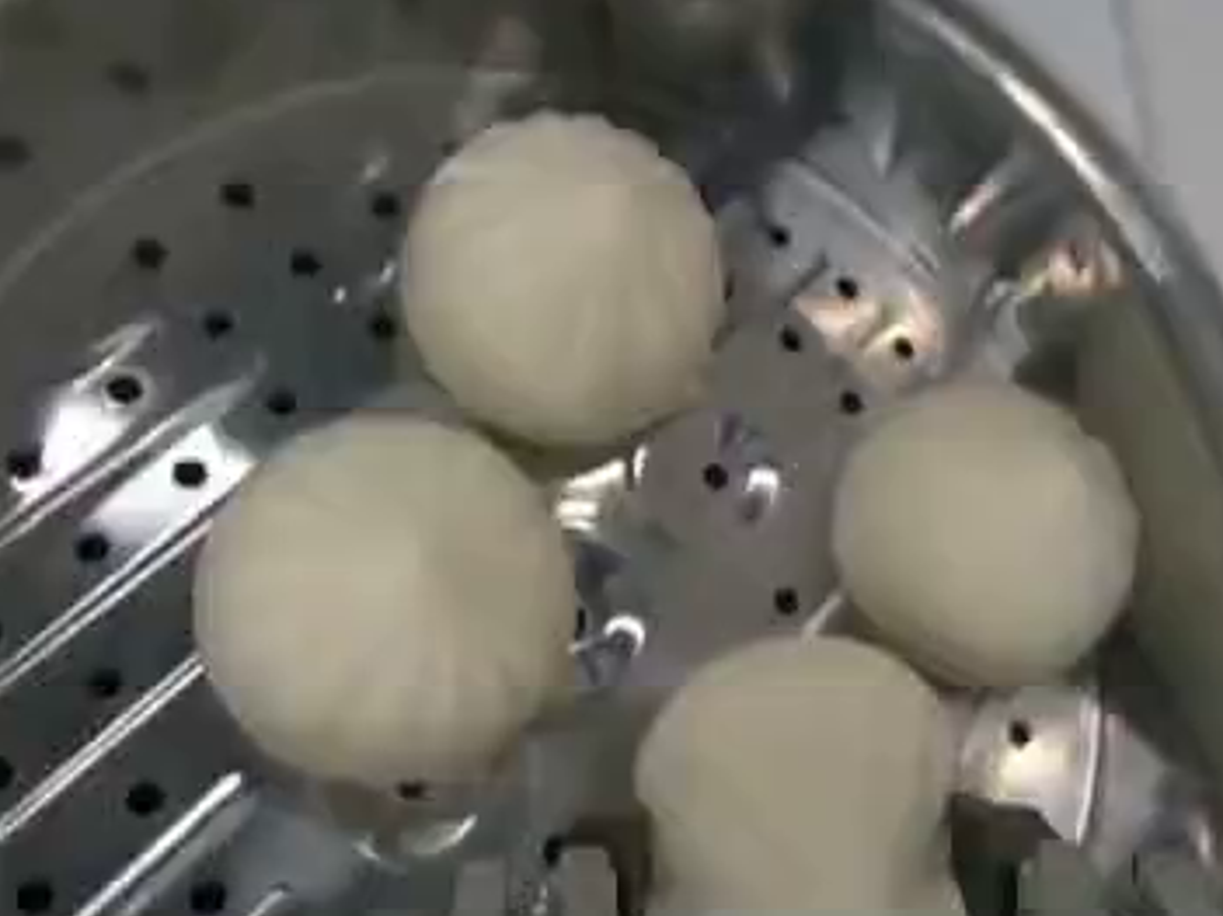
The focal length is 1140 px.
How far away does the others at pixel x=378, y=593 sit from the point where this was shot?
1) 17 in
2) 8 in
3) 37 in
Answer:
2
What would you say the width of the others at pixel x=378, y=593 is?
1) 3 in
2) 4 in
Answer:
1
